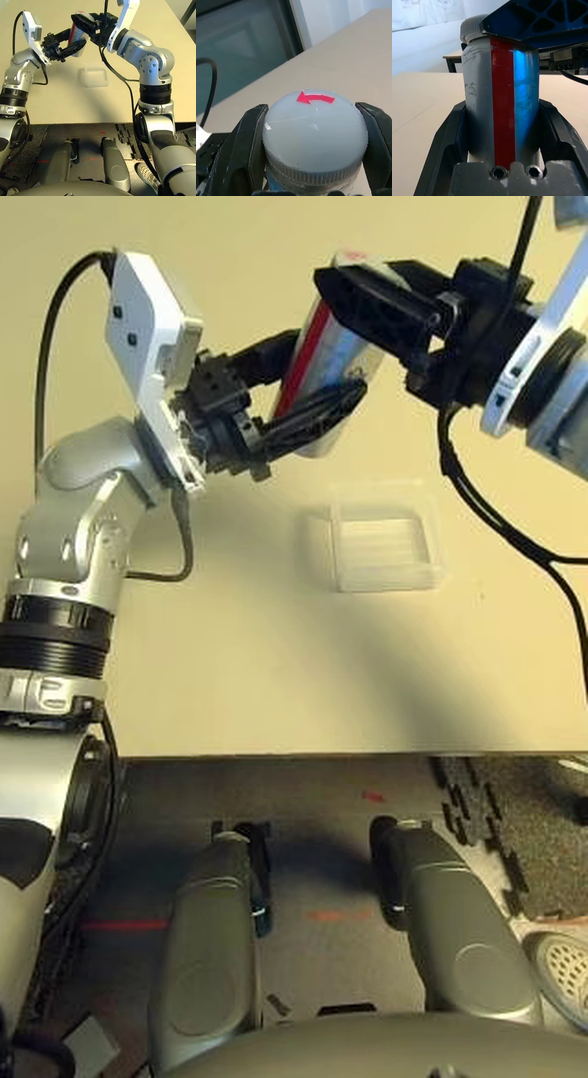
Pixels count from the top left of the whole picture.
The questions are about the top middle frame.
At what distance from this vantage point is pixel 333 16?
114.2 cm

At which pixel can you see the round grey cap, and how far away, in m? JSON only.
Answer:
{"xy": [314, 135], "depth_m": 0.101}

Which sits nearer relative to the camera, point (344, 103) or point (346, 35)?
point (344, 103)

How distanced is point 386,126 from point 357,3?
1138 millimetres

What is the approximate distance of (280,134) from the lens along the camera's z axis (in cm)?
10.1

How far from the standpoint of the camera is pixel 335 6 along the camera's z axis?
111.2 cm

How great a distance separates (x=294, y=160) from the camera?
9.3 cm

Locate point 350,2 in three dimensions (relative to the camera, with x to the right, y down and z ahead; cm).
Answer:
(28.3, -47.6, 109.3)

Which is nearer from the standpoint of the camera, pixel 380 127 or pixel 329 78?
pixel 380 127

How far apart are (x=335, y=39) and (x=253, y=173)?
3.177 feet

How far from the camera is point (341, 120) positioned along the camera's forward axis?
106 mm

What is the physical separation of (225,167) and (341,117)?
0.190ft

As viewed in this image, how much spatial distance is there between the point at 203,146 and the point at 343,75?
53.6 cm

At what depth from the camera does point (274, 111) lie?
11.3 cm

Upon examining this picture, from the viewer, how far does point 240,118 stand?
0.635 meters

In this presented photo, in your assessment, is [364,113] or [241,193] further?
[364,113]

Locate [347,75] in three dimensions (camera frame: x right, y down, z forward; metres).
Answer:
(0.161, -0.068, 0.658)

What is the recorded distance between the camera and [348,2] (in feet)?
3.590
